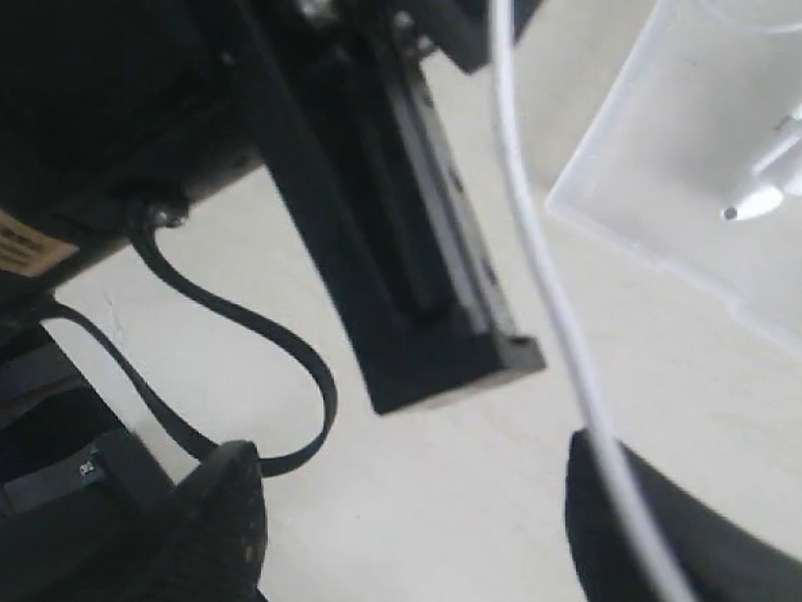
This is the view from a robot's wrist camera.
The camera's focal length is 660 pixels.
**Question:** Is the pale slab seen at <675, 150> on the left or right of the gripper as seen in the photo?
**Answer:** Right

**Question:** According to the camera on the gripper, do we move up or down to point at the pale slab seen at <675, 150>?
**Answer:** Up

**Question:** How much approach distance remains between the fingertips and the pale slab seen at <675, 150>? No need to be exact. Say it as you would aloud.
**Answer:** Eleven centimetres

